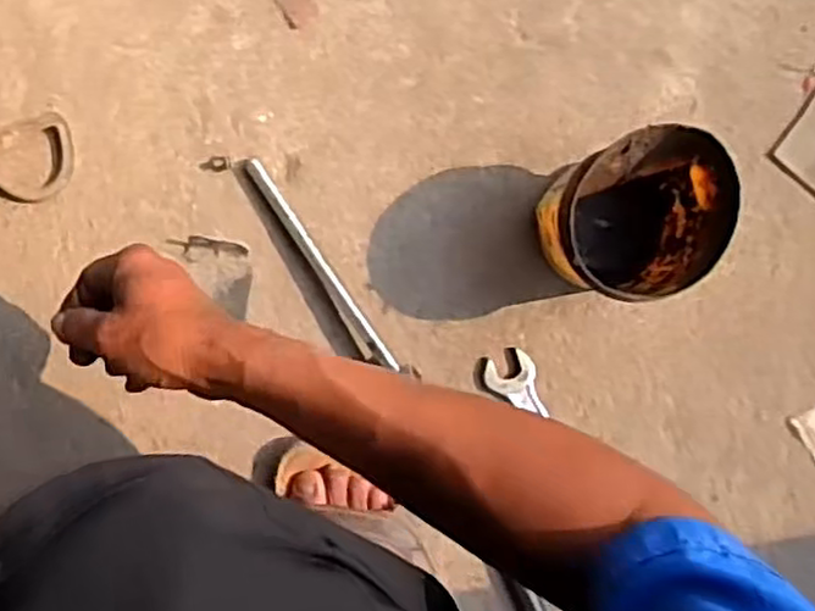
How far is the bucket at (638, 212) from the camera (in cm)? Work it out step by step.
Endpoints: (534, 212), (740, 212)
Actual size ≈ 15.9 cm
Size in pixels = 740 − 534 = 206 px
Focal length ≈ 850 px
Distance from the camera = focal length × actual size ÷ size in pixels = 850 × 15.9 ÷ 206 = 65.6 cm
